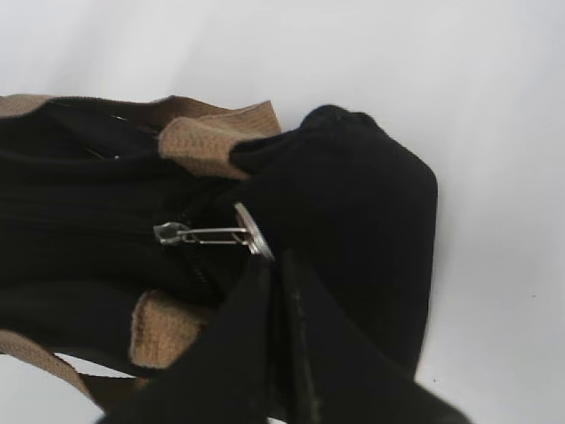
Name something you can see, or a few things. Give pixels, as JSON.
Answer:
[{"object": "zipper", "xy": [170, 233]}]

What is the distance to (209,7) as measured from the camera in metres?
0.370

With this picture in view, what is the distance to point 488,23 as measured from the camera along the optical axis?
297 mm

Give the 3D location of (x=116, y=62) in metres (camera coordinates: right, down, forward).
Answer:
(-0.146, -0.132, 0.391)

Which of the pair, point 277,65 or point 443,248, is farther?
point 277,65

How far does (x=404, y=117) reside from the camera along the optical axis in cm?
30.3

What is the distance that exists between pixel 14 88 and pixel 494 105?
1.366 ft

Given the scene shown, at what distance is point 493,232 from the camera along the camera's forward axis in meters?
0.274

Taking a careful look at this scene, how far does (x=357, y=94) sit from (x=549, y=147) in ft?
0.411

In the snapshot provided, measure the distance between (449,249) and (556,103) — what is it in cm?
11.1

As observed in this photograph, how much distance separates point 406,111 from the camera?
0.303 meters

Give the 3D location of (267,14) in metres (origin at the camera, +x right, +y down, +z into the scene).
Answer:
(-0.012, -0.158, 0.351)

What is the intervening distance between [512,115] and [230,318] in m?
0.263

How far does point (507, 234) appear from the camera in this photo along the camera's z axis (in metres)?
0.271

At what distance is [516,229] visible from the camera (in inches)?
10.64

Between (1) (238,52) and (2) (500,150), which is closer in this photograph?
(2) (500,150)

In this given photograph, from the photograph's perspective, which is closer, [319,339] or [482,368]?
[319,339]

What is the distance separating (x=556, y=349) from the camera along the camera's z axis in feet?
0.833
